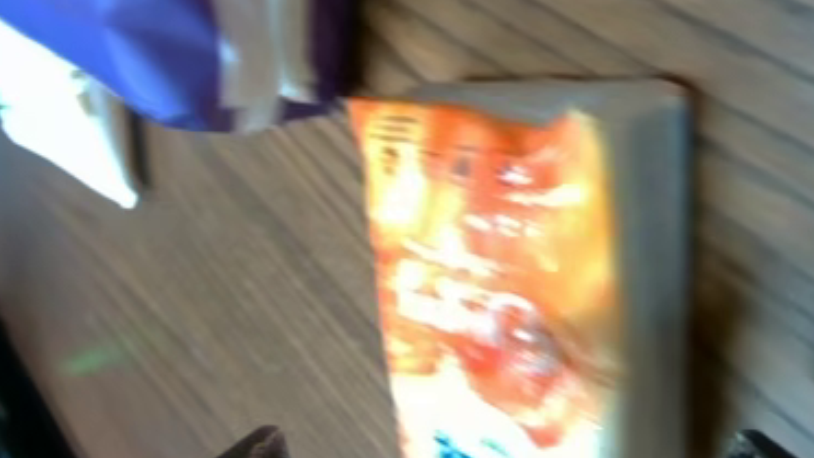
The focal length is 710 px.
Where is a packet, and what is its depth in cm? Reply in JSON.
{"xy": [526, 169], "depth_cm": 9.5}
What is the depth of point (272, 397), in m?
0.23
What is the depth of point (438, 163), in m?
0.10
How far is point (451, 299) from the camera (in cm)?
11.0
